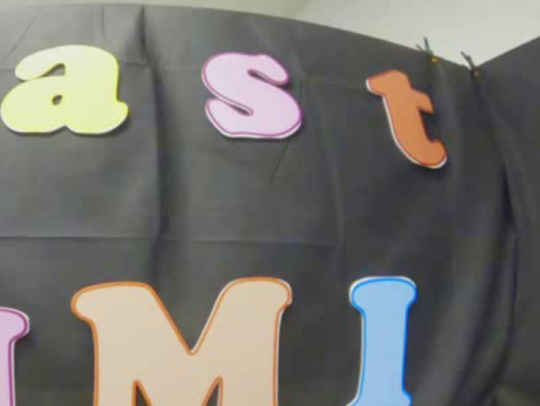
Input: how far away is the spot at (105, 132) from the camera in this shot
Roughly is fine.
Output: 29 in
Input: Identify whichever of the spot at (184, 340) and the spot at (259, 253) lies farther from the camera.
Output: the spot at (259, 253)
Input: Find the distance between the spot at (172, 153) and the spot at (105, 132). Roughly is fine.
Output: 5 in
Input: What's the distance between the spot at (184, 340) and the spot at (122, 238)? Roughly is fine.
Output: 8 in
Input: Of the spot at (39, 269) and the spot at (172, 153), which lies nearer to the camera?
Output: the spot at (39, 269)
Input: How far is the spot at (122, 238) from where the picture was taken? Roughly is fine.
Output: 26 in
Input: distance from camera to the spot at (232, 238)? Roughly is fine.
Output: 29 in
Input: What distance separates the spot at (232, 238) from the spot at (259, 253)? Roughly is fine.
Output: 2 in
